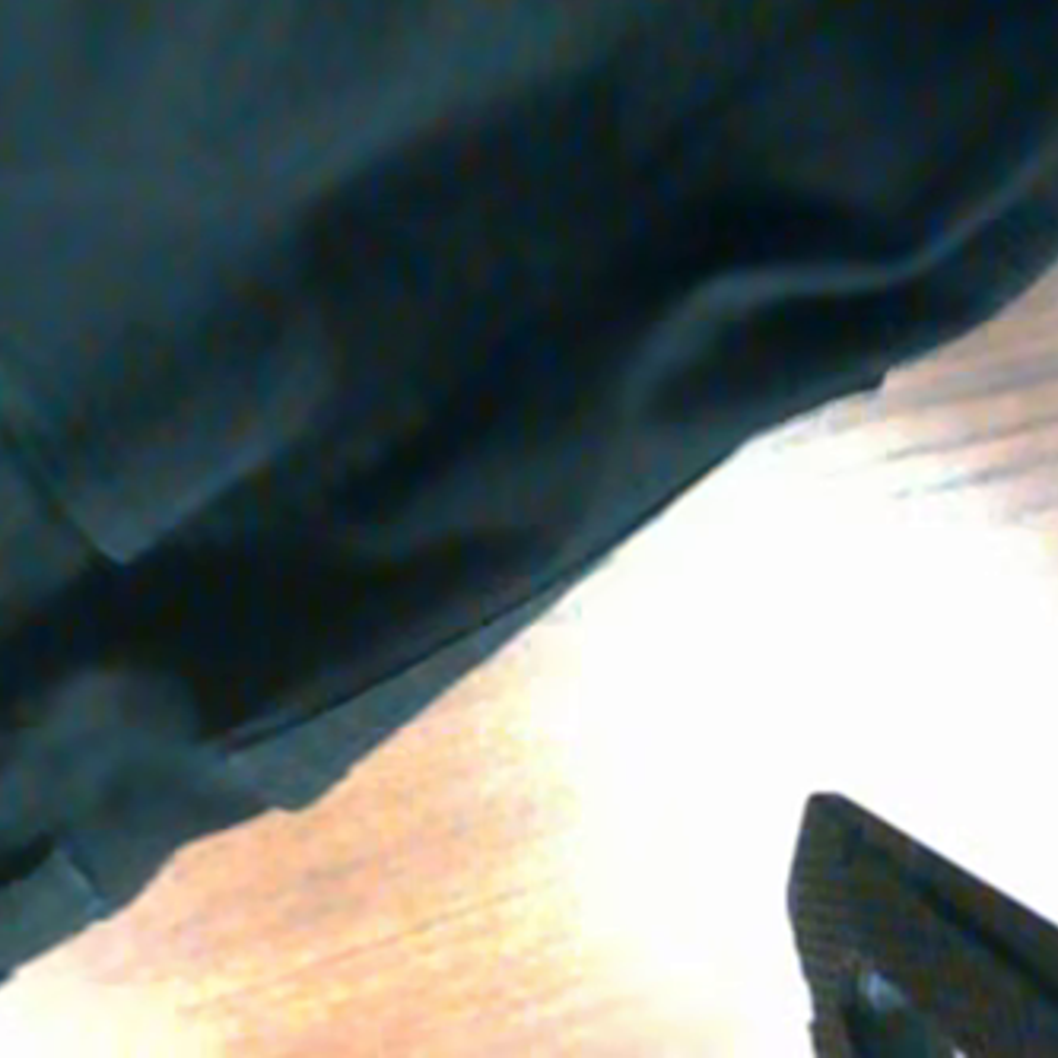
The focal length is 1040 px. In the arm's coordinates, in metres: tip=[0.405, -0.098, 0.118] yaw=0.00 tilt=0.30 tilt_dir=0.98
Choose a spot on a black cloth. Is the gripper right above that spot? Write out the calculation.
Black cloth: at (65, 312)
Where the gripper would land: (274, 533)
Offset right in the picture ≈ -0.039 m
Offset up in the picture ≈ 0.044 m
Picture right, in the arm's axes = (cos(yaw), sin(yaw)) = (cos(0.00), sin(0.00)) = (1.000, 0.000)
Picture up, in the arm's axes = (-sin(yaw), cos(yaw)) = (0.000, 1.000)
Move = offset right * picture right + offset up * picture up = -0.039 * (1.000, 0.000) + 0.044 * (0.000, 1.000) = (-0.039, 0.044) m
Goal = tip + move = (0.405, -0.098) + (-0.039, 0.044) = (0.366, -0.054) m
Length of the move = sqrt((-0.039)^2 + 0.044^2) = 0.059 m
Lined up (within 0.02 m)? 0.059 >= 0.02, so no
